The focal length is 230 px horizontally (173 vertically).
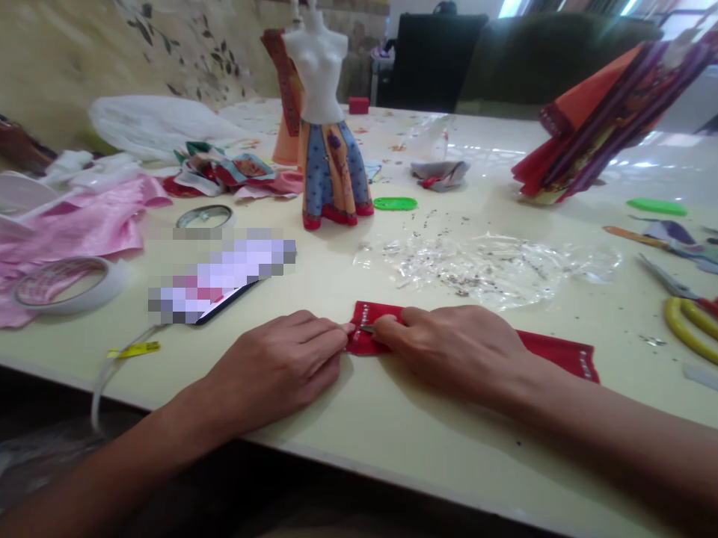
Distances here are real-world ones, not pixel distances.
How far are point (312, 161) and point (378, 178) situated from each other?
0.245m

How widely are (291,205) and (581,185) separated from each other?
48.4cm

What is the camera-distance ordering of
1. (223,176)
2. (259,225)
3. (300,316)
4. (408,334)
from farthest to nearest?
(223,176), (259,225), (300,316), (408,334)

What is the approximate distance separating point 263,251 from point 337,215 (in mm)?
136

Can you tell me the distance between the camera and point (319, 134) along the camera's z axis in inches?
10.36

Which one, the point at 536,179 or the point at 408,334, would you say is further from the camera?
the point at 536,179

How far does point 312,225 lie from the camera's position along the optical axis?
13.81 inches

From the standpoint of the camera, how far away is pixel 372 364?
0.224 m

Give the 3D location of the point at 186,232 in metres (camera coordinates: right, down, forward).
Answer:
(-0.258, -0.071, 0.347)

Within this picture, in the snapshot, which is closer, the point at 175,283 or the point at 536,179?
the point at 175,283

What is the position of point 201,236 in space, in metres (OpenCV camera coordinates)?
(-0.244, -0.065, 0.360)

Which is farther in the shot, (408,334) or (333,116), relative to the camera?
(333,116)

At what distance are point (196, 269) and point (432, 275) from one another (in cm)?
28.3

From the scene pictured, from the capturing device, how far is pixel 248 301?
10.43 inches

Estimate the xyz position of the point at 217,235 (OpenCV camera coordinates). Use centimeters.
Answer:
(-22.4, -7.1, 36.8)

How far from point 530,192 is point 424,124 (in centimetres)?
55.1

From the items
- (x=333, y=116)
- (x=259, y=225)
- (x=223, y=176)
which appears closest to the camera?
(x=333, y=116)

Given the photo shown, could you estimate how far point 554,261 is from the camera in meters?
0.327

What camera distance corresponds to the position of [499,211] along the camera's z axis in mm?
419

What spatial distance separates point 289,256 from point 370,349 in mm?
185

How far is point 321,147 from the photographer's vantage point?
0.891 feet

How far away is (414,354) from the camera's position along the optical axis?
6.46 inches

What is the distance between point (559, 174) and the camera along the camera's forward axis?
38.5 cm
